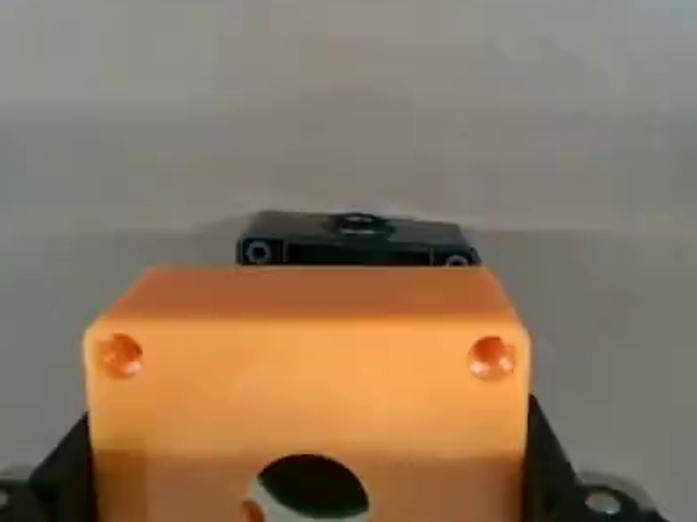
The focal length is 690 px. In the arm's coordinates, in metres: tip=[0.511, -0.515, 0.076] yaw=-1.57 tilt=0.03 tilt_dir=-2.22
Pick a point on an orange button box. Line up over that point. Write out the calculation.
Orange button box: at (307, 410)
Where the gripper would land: (323, 410)
Gap right in the image ≈ 0.000 m
Gap up in the image ≈ 0.018 m
Image right, in the arm's axes = (cos(yaw), sin(yaw)) = (cos(-1.57), sin(-1.57)) = (0.001, -1.000)
Image up, in the arm's axes = (-sin(yaw), cos(yaw)) = (1.000, 0.001)
Move = gap right × image right + gap up × image up = 0.000 × (0.001, -1.000) + 0.018 × (1.000, 0.001) = (0.018, 0.000) m
Target = tip + move = (0.511, -0.515) + (0.018, 0.000) = (0.529, -0.515) m
Distance to move = √(0.018² + 0.000²) = 0.018 m
Lined up to begin with (within 0.02 m)? 0.018 < 0.02, so yes
